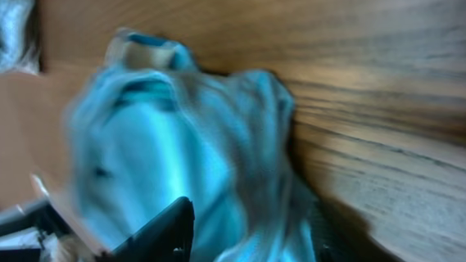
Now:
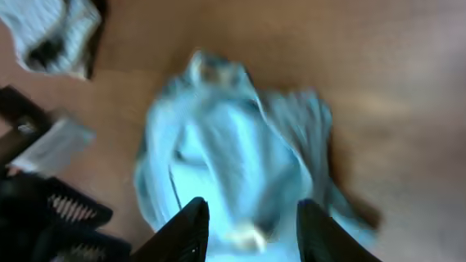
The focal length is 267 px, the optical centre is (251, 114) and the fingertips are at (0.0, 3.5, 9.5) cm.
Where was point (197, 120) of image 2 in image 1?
[104, 123]
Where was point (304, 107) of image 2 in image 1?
[248, 92]
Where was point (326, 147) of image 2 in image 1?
[285, 141]
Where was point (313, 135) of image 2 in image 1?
[262, 129]
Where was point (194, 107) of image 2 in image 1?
[98, 107]
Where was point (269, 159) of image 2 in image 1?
[197, 171]
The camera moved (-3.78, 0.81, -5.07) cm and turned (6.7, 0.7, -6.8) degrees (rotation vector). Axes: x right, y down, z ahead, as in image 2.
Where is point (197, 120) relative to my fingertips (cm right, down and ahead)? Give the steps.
Match in image 1: (104, 123)
Lens distortion: small
Corrected for the turn = (104, 123) rotated by (-6.7, -0.7, 6.8) degrees = (97, 137)
Parallax in x = 97 − 197 = -100 px
Pixels from centre = 97 − 251 = -154 px
Depth = (focal length × move right − pixels from centre × move ahead) ÷ parallax = (267 × (-3.78) − (-154) × (-5.07)) ÷ (-100) = (-1009.26 − 780.78) ÷ (-100) = -1790.04 ÷ (-100) = 17.9 cm
Right of the camera = (x − centre x) × depth ÷ focal length = (197 − 251) × 17.9 ÷ 267 = -3.6 cm
Down from the camera = (y − centre y) × depth ÷ focal length = (120 − 114) × 17.9 ÷ 267 = 0.4 cm
From the fingertips = (right, down, depth) − fingertips = (-3.6, 0.4, 17.9) − (0.0, 3.5, 9.5) = (-3.6, -3.1, 8.4) cm
Between the fingers? no
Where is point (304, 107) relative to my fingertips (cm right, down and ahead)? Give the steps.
Match in image 1: (248, 92)
Lens distortion: small
Corrected for the turn = (248, 92) rotated by (-6.7, -0.7, 6.8) degrees = (246, 123)
Parallax in x = 246 − 304 = -58 px
Pixels from centre = 246 − 251 = -5 px
Depth = (focal length × move right − pixels from centre × move ahead) ÷ parallax = (267 × (-3.78) − (-5) × (-5.07)) ÷ (-58) = (-1009.26 − 25.35) ÷ (-58) = -1034.61 ÷ (-58) = 17.8 cm
Right of the camera = (x − centre x) × depth ÷ focal length = (304 − 251) × 17.8 ÷ 267 = 3.5 cm
Down from the camera = (y − centre y) × depth ÷ focal length = (107 − 114) × 17.8 ÷ 267 = -0.5 cm
From the fingertips = (right, down, depth) − fingertips = (3.5, -0.5, 17.8) − (0.0, 3.5, 9.5) = (3.5, -4.0, 8.3) cm
Between the fingers? no
